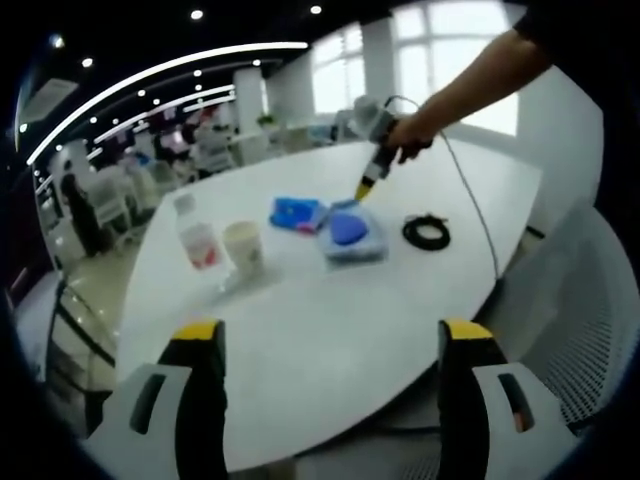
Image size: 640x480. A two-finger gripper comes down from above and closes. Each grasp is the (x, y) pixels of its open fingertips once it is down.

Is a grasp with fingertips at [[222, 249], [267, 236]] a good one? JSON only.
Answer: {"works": true}

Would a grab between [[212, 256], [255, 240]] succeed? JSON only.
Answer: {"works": false, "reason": "finger_hits_object"}

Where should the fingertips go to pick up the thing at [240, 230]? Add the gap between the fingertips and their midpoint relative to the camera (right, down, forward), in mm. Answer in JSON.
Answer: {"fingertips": [[221, 253], [266, 237]], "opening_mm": 87, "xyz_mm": [-148, 18, 351]}

